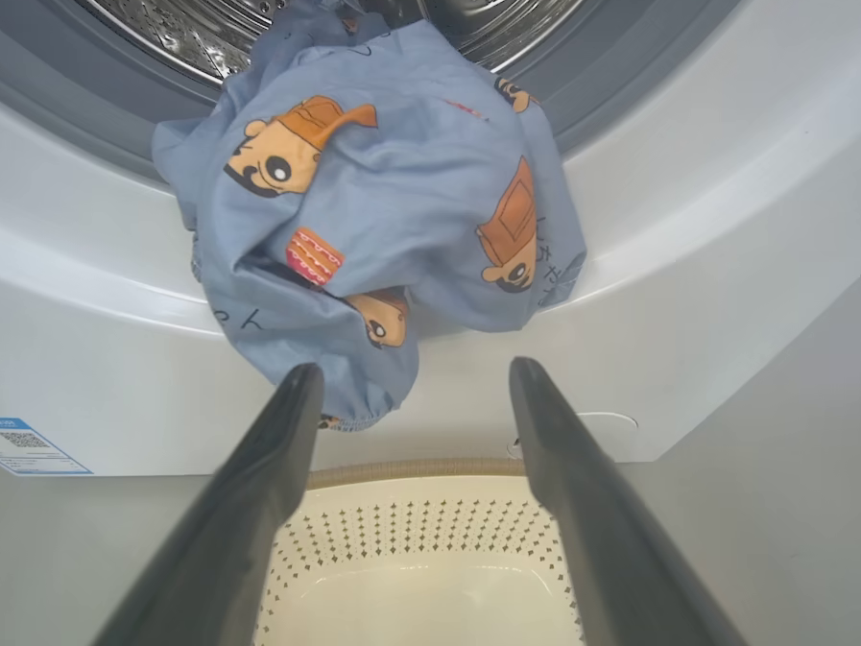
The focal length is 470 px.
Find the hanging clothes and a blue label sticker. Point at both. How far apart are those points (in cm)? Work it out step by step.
Hanging clothes: pixel (383, 196), depth ≈ 14.7 cm
Blue label sticker: pixel (7, 442), depth ≈ 32.1 cm
Difference across the image ≈ 31.9 cm
Depth difference = 32.1 − 14.7 = 17.4 cm
Straight-line distance = √(difference across the image² + depth difference²) = √(31.9² + 17.4²) = 36.3 cm
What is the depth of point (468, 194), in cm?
15.8
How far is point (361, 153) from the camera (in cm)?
14.6
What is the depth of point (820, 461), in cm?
44.4
